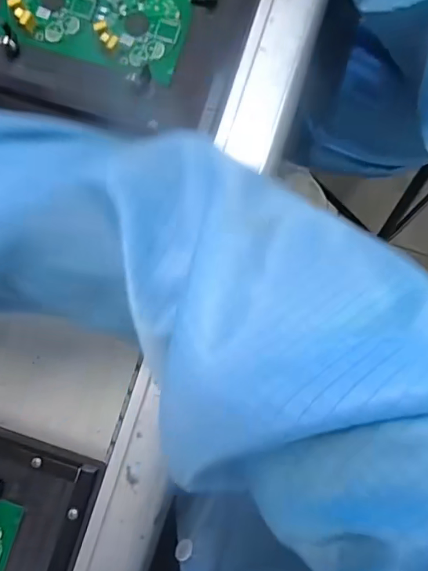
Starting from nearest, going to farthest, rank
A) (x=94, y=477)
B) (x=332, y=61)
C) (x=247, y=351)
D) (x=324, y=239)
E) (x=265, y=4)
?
(x=247, y=351) < (x=324, y=239) < (x=94, y=477) < (x=265, y=4) < (x=332, y=61)

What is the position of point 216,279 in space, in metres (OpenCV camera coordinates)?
(0.001, -0.002, 0.156)

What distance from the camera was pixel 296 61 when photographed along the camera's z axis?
1.083 ft

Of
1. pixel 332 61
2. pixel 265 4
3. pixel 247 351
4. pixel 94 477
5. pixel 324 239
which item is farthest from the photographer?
pixel 332 61

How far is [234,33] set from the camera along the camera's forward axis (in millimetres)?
339

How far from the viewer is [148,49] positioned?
0.346 metres

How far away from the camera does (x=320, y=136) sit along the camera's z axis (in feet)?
1.935

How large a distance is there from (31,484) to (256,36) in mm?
364

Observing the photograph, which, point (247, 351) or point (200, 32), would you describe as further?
point (200, 32)

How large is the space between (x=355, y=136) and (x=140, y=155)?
49.2 centimetres

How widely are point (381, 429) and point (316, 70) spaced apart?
506 millimetres

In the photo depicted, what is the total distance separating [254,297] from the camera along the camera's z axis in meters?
0.155

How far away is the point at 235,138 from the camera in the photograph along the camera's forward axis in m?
0.329

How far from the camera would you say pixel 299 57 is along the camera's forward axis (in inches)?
13.00

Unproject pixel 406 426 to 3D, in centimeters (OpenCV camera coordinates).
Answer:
(5.5, 4.0, 12.3)

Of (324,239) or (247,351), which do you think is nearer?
(247,351)

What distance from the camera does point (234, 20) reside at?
0.341 meters

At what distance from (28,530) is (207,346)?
25.9 centimetres

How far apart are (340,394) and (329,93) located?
51.6 centimetres

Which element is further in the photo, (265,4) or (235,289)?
(265,4)

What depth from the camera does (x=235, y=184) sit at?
7.19 inches

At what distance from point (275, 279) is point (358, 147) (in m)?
0.524

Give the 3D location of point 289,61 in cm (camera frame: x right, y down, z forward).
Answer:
(5.6, -16.3, 33.1)
